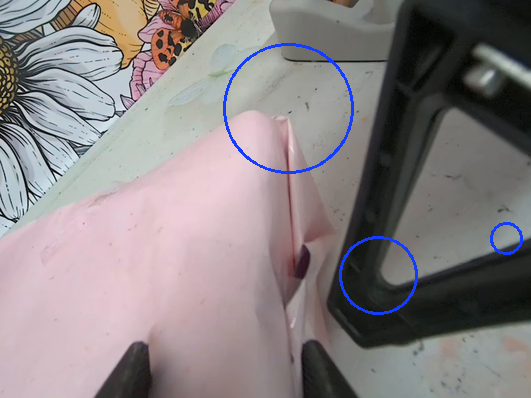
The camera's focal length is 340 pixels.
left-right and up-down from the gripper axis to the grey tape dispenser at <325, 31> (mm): right 82; up 61
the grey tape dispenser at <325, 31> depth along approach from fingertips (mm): 222
